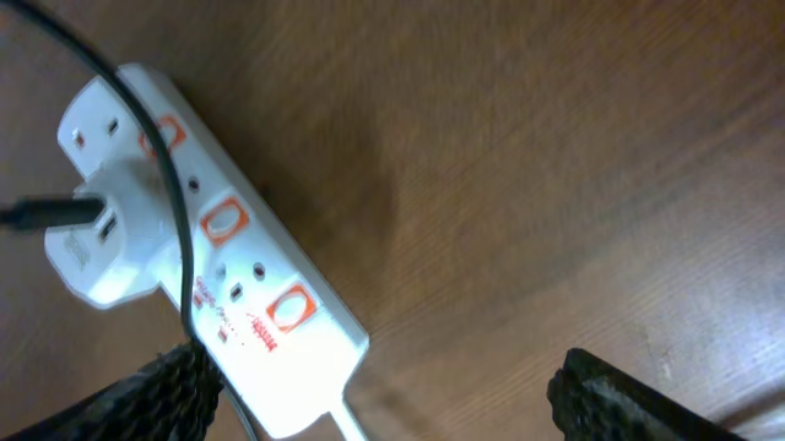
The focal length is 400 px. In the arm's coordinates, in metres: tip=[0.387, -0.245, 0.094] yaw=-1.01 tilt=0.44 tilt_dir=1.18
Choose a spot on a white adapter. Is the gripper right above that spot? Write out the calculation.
White adapter: at (282, 336)
Spot straight below the gripper: (445, 274)
Error right in the image: about -0.074 m
Error up in the image: about -0.030 m
Image right, in the arm's axes = (cos(yaw), sin(yaw)) = (cos(-1.01), sin(-1.01)) = (0.532, -0.847)
Image up, in the arm's axes = (-sin(yaw), cos(yaw)) = (0.847, 0.532)
Move = error right * image right + error up * image up = -0.074 * (0.532, -0.847) + (-0.030) * (0.847, 0.532) = (-0.065, 0.047) m
Goal = tip + move = (0.387, -0.245) + (-0.065, 0.047) = (0.322, -0.198) m
Distance to move = sqrt((-0.065)^2 + 0.047^2) = 0.080 m
Lined up (within 0.02 m)? 0.080 >= 0.02, so no
